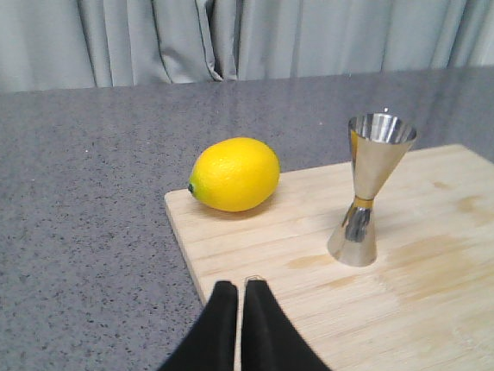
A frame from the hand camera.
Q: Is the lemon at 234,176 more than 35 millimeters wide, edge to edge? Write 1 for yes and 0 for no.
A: 1
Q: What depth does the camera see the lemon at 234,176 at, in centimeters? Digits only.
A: 35.5
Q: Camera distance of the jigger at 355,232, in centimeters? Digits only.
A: 33.7
